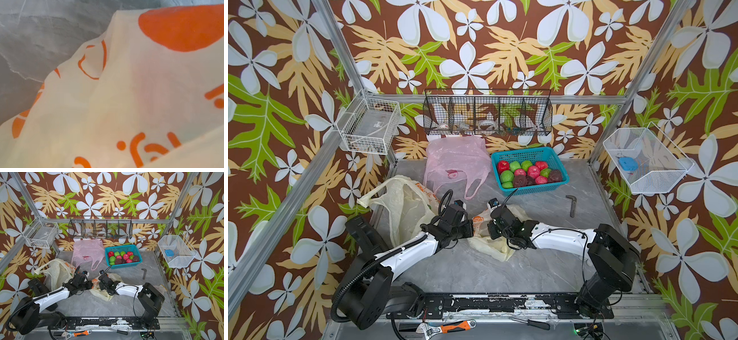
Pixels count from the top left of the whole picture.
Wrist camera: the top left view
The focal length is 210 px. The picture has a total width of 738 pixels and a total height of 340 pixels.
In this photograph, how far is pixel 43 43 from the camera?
0.17m

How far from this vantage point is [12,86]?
0.489 ft

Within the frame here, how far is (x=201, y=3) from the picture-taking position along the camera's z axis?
347 mm

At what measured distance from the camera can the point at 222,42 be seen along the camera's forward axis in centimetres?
10.3

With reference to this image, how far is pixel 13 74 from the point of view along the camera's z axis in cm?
15.1

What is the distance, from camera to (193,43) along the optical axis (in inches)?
4.24

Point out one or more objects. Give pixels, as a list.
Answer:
- bag (166,125)

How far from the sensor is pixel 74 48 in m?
0.19
